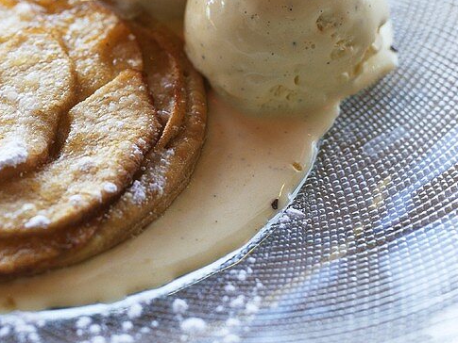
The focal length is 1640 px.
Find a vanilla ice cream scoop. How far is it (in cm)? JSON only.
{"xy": [288, 19], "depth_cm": 39.0}
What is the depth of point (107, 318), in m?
0.36
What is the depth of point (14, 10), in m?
0.42
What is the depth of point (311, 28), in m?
0.39
